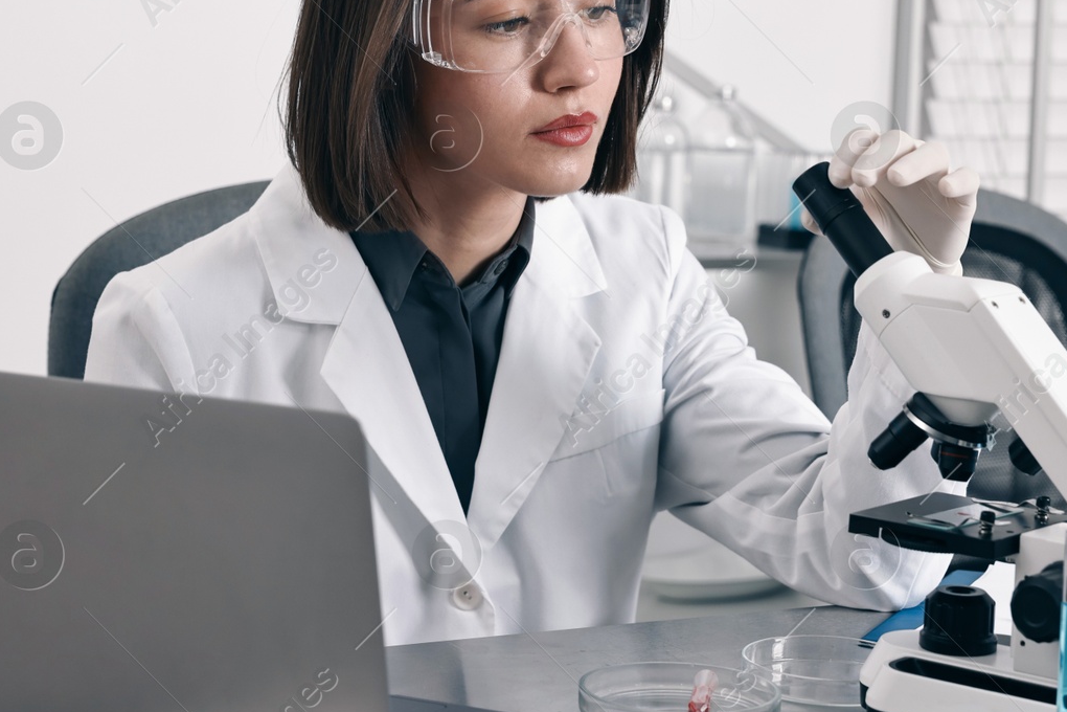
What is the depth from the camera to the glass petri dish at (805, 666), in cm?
116.8
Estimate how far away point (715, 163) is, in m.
3.068
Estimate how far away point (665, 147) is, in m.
3.047
